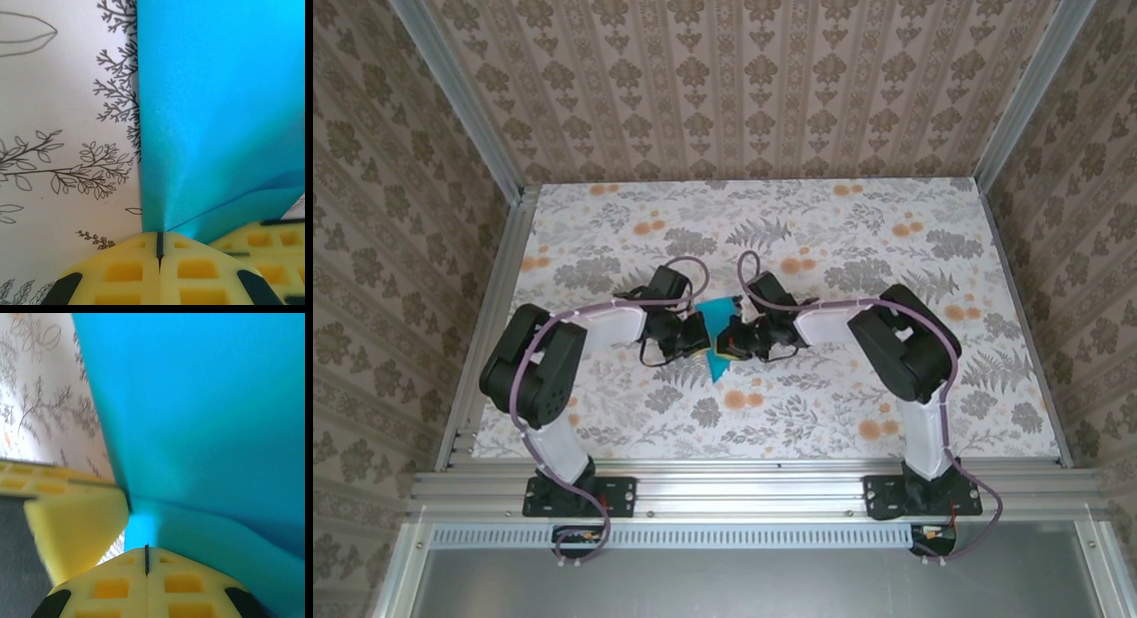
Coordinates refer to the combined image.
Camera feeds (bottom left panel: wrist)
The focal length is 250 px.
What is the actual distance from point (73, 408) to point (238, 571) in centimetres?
9.2

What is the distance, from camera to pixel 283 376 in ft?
0.156

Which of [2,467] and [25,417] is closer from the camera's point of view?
[2,467]

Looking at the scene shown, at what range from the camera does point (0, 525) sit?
66 mm

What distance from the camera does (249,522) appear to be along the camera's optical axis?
0.205ft

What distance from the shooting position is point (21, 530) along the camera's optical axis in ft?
0.224

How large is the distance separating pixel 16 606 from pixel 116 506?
0.143 ft

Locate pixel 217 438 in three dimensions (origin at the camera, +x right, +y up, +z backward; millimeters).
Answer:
(16, 7, -62)

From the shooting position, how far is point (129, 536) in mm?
108

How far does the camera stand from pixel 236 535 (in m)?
0.066

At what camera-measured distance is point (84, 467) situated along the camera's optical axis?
0.123m

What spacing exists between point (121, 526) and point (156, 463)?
1.25 inches

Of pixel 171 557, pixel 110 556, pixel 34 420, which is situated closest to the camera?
pixel 171 557

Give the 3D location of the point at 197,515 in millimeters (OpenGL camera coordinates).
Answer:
(13, -15, -75)

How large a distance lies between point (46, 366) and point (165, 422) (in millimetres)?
82

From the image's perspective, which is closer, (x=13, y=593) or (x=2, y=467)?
(x=13, y=593)

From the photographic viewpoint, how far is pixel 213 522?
0.071m
